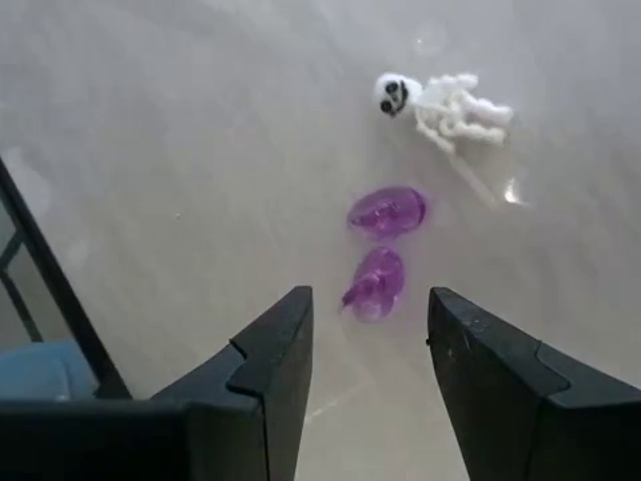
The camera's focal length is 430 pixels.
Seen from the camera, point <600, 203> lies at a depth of 9.7 cm.
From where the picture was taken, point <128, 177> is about 17.9 cm away.
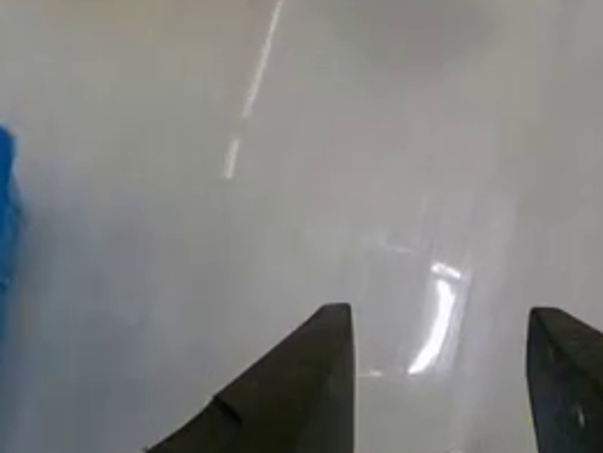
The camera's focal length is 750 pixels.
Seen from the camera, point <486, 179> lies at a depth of 30.9 cm.
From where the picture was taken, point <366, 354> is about 29.4 cm away.
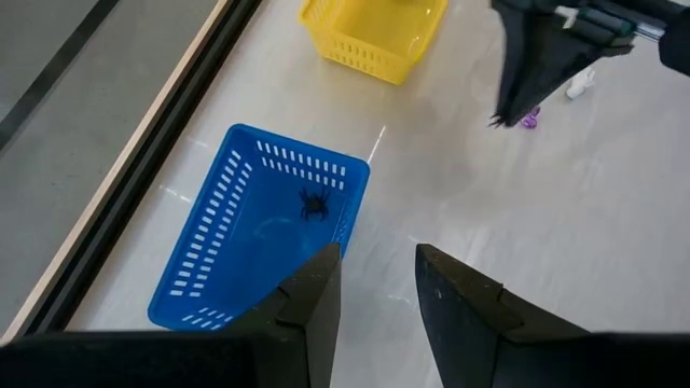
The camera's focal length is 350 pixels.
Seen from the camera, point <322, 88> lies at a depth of 34.3 cm.
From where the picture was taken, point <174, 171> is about 32.0 cm away.
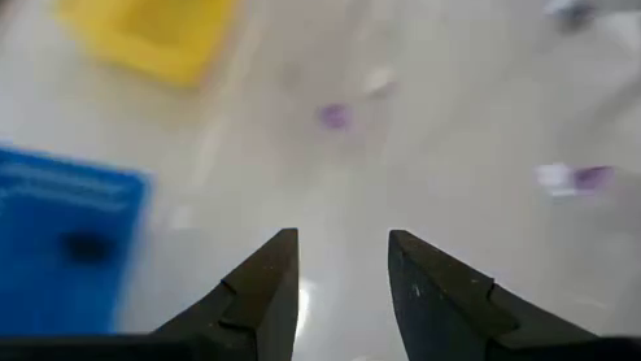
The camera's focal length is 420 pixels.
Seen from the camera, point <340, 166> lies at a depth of 37.4 cm.
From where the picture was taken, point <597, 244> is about 42.4 cm away.
